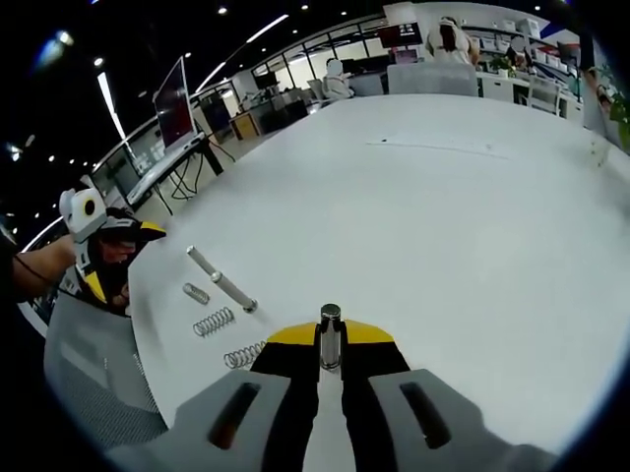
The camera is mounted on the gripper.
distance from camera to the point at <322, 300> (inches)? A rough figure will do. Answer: 7 inches
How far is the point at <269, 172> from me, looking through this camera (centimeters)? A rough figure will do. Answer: 46 centimeters
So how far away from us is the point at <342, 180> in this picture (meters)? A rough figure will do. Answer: 0.33 meters
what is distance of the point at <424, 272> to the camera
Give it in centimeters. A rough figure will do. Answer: 17 centimeters
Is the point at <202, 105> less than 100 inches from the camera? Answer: No
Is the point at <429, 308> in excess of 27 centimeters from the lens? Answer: No
